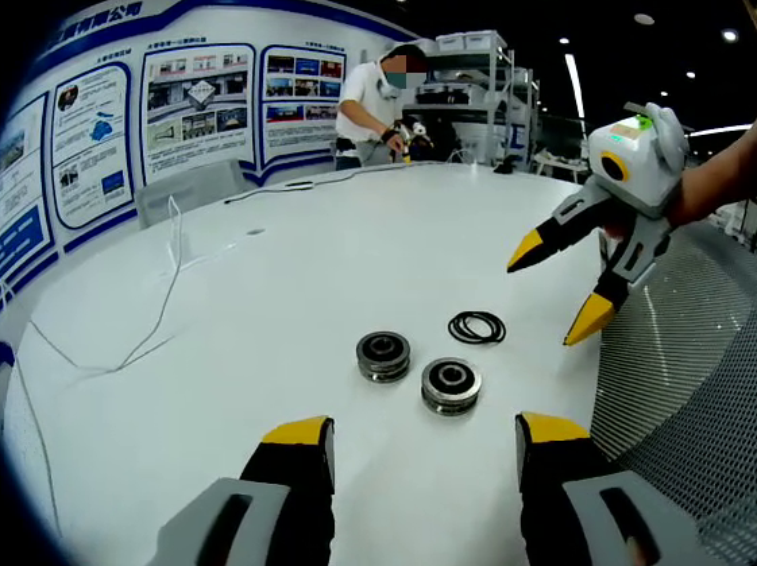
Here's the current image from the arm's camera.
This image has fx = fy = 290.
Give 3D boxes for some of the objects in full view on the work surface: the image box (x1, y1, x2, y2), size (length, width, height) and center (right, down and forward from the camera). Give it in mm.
metal pulley wheel: [421, 357, 482, 416], [39, 38, 21], [49, 73, 186] mm
metal pulley wheel: [356, 332, 410, 383], [39, 34, 21], [4, 59, 217] mm

